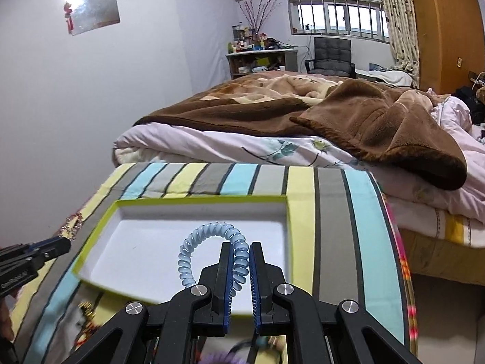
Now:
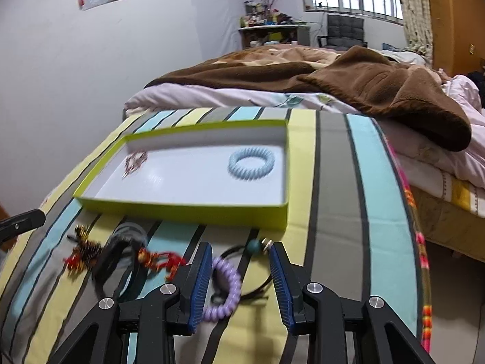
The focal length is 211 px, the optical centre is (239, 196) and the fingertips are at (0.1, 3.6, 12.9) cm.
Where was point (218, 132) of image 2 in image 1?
[216, 206]
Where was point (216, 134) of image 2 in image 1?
[213, 207]
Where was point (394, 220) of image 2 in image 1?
[389, 299]
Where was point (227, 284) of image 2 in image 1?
out of view
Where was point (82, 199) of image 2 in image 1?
[80, 278]
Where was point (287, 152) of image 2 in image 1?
[288, 228]
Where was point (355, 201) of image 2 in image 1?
[354, 283]
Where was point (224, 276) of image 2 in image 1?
out of view
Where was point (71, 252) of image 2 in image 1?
[78, 331]
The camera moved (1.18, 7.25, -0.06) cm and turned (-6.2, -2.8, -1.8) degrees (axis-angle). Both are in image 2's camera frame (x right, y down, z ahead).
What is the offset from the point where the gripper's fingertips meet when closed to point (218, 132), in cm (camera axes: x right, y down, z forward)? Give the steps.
In image 1: (216, 206)
Lens distortion: small
With the camera's turn undone = (216, 206) rotated by (6.2, 2.8, 1.8) degrees = (226, 183)
Parallax in y = 183 - 132 = 51 px
Pixels from centre = 183 - 196 = -13 px
Depth = (focal length * move down - pixels from centre * move ahead) / parallax = (211 * 7.25 - (-13) * (-0.06)) / 51 = (1529.75 - 0.78) / 51 = 1528.97 / 51 = 30.0 cm
Right of the camera: about -3.0 cm
Down from the camera: about -9.5 cm
From the fingertips = (right, down, depth) - fingertips = (-3.0, -9.5, 30.0) - (0.1, 3.6, 12.9) = (-3.1, -13.1, 17.1) cm
Between the fingers? no
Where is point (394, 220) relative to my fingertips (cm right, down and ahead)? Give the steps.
In image 1: (389, 299)
Lens distortion: too large to triangulate
Depth: about 16.1 cm
Right of the camera: about 15.0 cm
Down from the camera: about 2.3 cm
From the fingertips = (right, down, depth) - fingertips = (15.0, 2.3, 16.1) - (0.1, 3.6, 12.9) = (14.9, -1.3, 3.2) cm
Between the fingers? no
